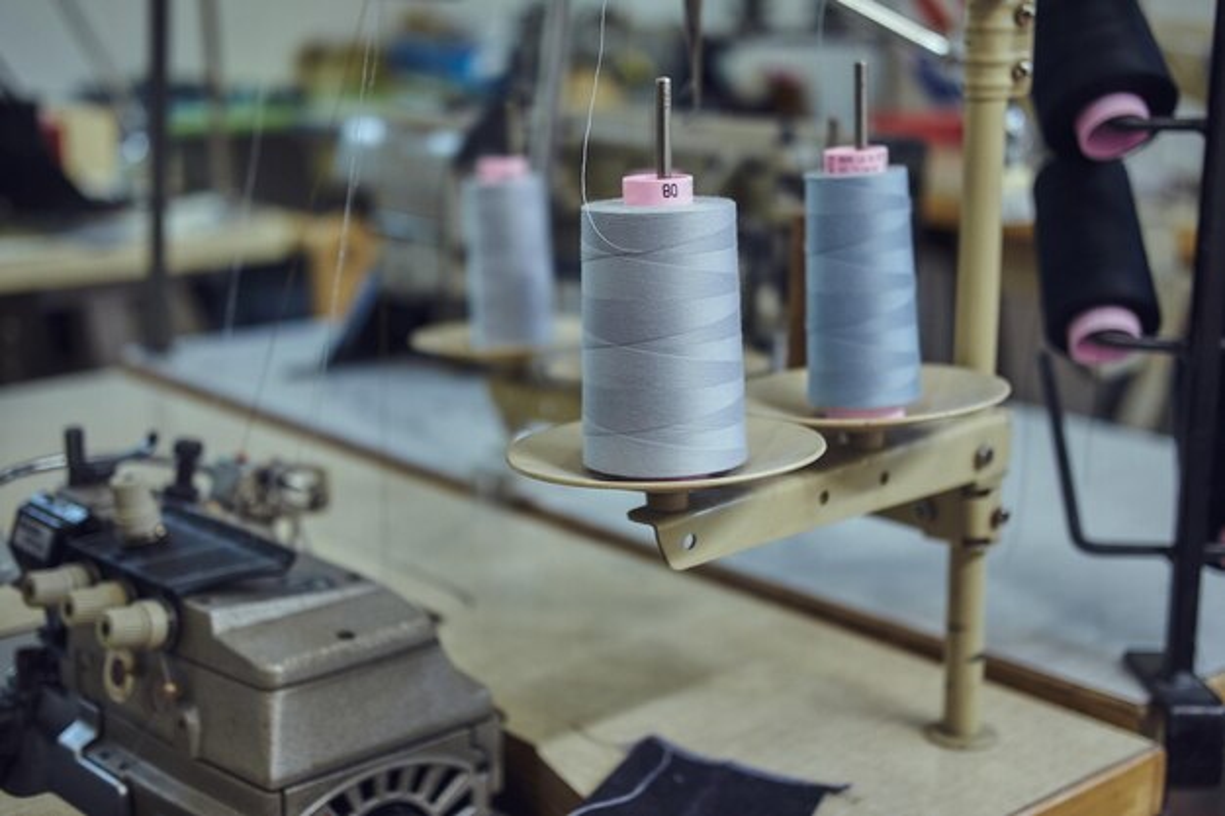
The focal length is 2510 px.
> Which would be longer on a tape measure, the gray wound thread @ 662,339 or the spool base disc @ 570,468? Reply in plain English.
Looks like the spool base disc.
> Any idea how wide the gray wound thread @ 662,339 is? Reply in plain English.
6.1 centimeters wide.
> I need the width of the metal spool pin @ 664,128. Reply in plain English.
Somewhere near 0.5 centimeters.
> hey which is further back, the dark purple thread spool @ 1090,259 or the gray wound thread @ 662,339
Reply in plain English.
The dark purple thread spool, I'd say.
